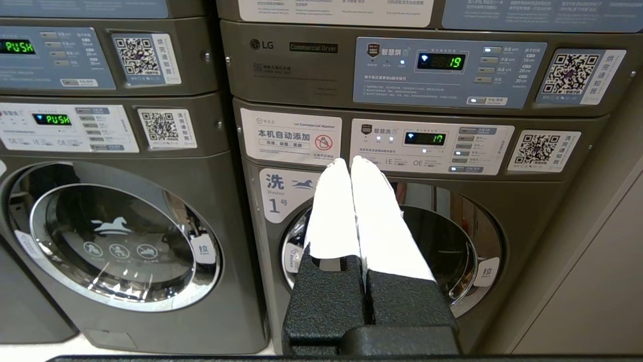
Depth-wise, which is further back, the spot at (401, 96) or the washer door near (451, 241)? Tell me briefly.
I'd go with the washer door near (451, 241).
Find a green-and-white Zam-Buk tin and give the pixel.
There isn't a green-and-white Zam-Buk tin in this view.
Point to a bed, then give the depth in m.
I don't see a bed.
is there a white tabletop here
no
